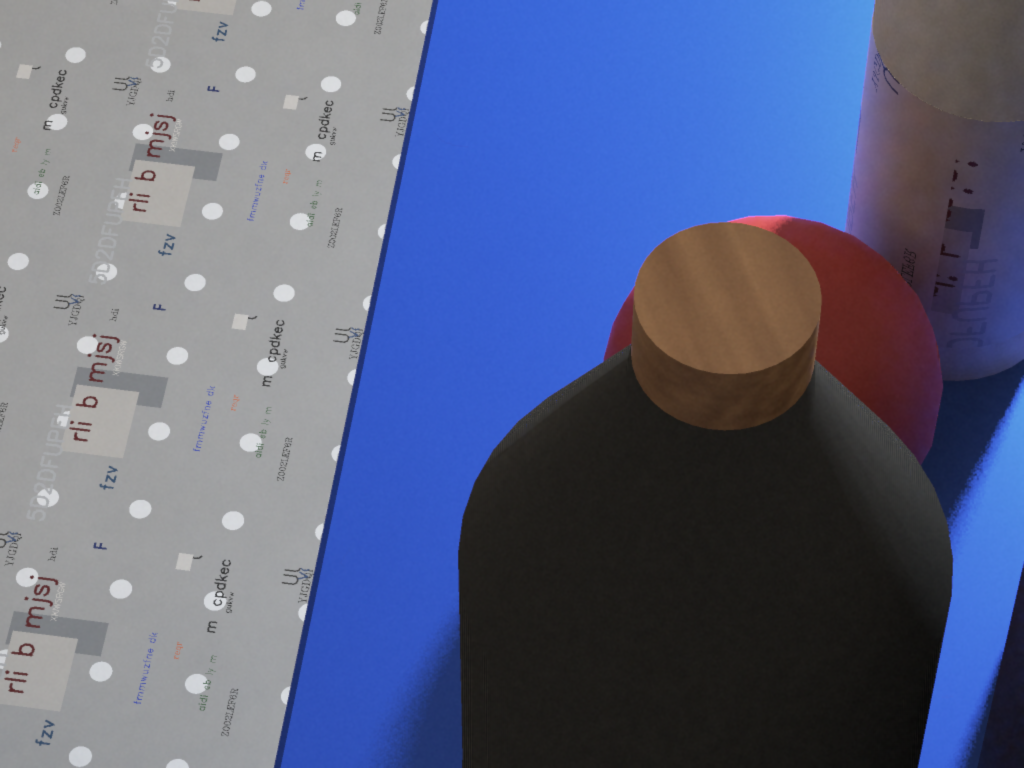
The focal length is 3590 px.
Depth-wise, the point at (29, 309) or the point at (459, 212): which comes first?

point at (459, 212)

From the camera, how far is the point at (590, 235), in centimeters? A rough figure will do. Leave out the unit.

97

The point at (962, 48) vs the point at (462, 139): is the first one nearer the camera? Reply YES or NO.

YES.

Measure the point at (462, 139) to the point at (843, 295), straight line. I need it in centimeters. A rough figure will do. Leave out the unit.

16

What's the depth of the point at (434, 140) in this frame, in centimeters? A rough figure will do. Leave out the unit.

99

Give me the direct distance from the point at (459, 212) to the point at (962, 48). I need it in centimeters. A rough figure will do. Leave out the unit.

18

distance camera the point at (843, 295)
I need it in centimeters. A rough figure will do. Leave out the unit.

86

